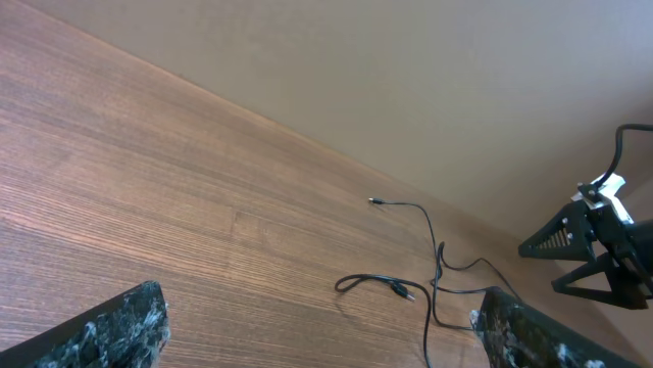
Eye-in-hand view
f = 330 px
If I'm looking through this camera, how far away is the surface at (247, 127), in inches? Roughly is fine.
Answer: 21
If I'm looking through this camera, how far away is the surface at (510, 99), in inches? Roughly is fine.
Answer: 26
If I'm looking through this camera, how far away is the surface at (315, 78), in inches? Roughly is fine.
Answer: 23
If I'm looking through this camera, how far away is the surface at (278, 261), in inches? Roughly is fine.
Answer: 14
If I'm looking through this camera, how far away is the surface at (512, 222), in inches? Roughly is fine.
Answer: 35
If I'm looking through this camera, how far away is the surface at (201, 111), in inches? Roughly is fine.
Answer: 20
